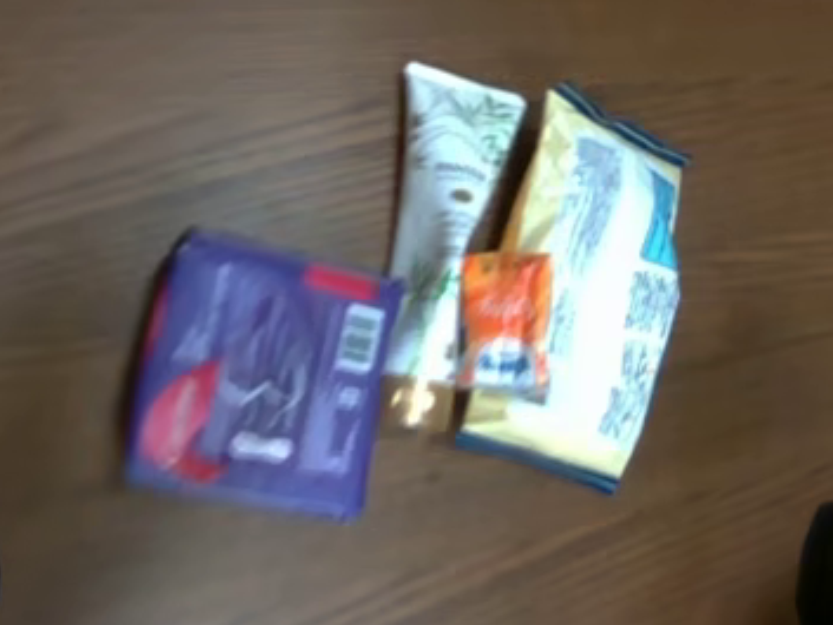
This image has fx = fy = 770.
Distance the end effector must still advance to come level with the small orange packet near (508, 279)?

The forward distance from the fingertips along the approach axis to the small orange packet near (508, 279) is 0.302 m.

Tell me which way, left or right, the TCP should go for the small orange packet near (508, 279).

The small orange packet near (508, 279) lies to the gripper's right.

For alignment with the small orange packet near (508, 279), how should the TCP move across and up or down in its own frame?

To center the small orange packet near (508, 279) on the tool axis, the gripper moves 0.068 m right and 0.114 m down.

